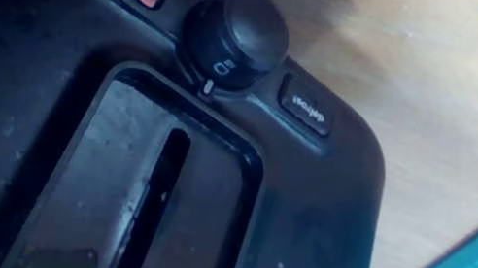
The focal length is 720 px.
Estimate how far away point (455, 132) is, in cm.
36.8
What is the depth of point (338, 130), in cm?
29.9
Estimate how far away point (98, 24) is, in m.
0.242
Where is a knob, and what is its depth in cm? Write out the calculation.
Location: (232, 46)
Edge pixels: (195, 66), (276, 7)
Size in pixels = √((276 - 195)² + (66 - 7)²) = 100 px
True size ≈ 3.7 cm
Depth = focal length · true size / size in pixels = 720 · 3.7 / 100 = 26.6 cm
